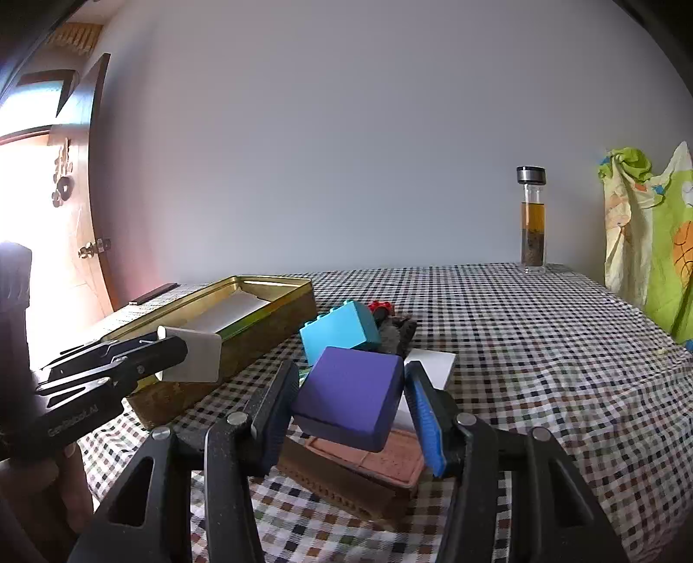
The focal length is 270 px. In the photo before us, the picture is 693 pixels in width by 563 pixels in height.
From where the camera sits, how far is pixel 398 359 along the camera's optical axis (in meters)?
0.108

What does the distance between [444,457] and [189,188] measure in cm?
82.8

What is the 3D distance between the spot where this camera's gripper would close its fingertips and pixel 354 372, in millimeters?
25

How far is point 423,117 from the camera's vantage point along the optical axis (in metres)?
0.451

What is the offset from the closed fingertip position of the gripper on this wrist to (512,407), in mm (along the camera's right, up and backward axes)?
(125, -49, -36)

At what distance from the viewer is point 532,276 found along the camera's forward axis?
1.423 ft

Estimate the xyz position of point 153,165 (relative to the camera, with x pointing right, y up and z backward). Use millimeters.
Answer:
(-650, 440, -619)

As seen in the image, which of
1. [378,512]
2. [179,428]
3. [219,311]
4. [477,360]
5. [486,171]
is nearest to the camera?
[378,512]

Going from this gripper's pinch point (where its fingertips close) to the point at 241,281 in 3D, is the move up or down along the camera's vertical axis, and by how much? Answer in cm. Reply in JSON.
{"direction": "up", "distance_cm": 6.6}

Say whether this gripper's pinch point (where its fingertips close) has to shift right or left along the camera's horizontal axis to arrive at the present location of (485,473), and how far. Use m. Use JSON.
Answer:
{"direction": "right", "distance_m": 0.033}

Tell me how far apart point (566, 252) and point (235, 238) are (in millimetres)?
835

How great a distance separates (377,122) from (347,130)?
0.225 ft

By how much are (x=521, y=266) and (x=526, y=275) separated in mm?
68

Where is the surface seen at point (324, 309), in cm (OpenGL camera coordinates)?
(-3.8, -1.7, -40.3)

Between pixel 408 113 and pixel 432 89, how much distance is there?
85 mm

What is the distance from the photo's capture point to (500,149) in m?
0.437

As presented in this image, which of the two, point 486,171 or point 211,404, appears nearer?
point 211,404

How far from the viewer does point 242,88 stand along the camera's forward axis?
1.608 feet

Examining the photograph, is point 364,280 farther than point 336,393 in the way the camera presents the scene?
Yes

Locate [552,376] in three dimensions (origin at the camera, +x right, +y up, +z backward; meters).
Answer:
(0.181, -0.071, -0.179)

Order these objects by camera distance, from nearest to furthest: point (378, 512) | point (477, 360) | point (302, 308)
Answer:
point (378, 512) < point (477, 360) < point (302, 308)

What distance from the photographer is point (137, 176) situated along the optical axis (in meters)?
0.646

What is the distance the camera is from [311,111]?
1.613ft

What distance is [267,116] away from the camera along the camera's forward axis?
0.512 meters

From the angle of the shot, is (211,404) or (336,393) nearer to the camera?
(336,393)

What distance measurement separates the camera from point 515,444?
6.2 cm

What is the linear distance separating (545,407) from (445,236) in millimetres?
443
